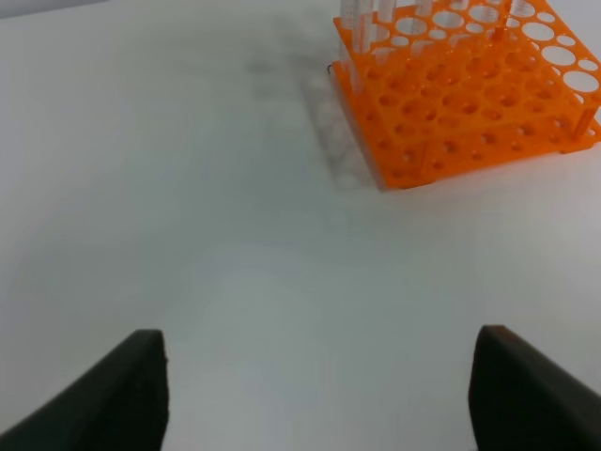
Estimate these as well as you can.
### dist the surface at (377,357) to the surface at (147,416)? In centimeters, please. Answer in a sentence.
Between the surface at (377,357) and the surface at (147,416), the distance is 28.8 cm.

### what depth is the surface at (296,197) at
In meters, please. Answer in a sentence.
In camera coordinates, the surface at (296,197) has a depth of 0.470 m.

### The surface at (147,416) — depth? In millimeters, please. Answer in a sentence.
From the lens, the surface at (147,416) is about 110 mm away.

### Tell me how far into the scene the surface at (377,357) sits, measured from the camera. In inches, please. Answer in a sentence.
The surface at (377,357) has a depth from the camera of 15.1 in.

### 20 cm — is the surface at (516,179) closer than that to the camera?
no

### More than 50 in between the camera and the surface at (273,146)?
no

